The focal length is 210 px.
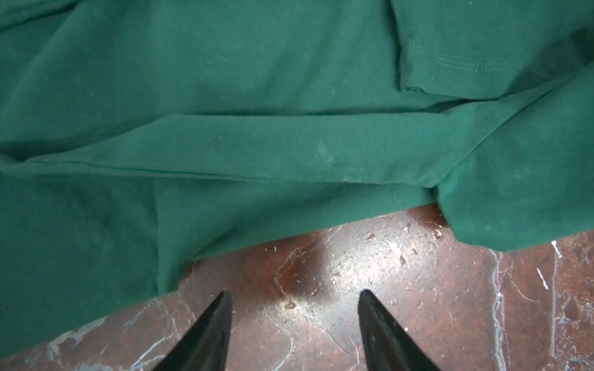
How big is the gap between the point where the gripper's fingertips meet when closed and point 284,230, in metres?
0.040

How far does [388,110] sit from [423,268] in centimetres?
9.7

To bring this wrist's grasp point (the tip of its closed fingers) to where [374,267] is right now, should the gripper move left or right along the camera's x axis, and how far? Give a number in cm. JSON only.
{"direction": "right", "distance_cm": 5.1}

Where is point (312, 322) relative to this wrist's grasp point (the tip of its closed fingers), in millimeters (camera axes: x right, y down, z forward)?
(11, 30, 37)

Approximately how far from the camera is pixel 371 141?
0.371 feet

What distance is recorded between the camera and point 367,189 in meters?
0.126

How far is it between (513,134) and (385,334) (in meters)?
0.121

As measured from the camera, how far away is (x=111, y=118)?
115 mm

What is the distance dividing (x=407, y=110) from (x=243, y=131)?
3.79 inches

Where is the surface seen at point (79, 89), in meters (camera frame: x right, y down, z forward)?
(-0.117, -0.048, 0.113)

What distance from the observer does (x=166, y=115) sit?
11.6 cm

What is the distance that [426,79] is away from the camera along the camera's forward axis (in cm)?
12.1

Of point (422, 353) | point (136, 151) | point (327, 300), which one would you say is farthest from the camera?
point (327, 300)

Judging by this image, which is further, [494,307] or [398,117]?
[494,307]

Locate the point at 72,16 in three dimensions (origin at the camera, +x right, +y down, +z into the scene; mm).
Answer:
(-115, -81, 108)

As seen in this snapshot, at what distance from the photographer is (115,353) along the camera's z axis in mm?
122

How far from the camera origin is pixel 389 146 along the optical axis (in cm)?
11.4

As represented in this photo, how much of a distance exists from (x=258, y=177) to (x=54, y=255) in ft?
0.404

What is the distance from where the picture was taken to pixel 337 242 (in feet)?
0.429

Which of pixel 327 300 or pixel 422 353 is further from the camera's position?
pixel 327 300

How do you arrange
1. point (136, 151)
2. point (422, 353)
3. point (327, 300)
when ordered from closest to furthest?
point (422, 353) < point (136, 151) < point (327, 300)

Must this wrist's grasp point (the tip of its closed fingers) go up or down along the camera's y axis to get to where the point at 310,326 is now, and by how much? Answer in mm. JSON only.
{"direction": "down", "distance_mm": 33}

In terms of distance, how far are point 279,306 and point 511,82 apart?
18.8 centimetres

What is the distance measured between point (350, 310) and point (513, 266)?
0.114 metres

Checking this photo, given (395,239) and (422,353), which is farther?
(395,239)

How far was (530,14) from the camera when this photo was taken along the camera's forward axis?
0.418 ft

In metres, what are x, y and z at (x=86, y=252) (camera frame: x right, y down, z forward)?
(-0.120, 0.036, 0.119)
